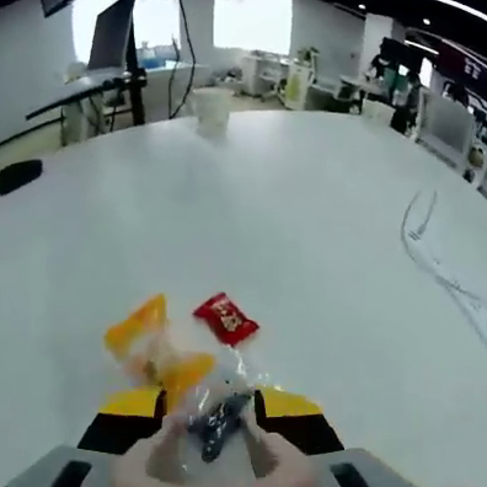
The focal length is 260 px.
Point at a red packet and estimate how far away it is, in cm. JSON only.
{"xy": [225, 317], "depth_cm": 17.7}
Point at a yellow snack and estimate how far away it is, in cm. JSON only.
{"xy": [151, 341], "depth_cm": 15.5}
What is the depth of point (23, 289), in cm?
20.6
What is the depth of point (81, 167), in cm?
36.1
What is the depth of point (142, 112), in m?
0.69
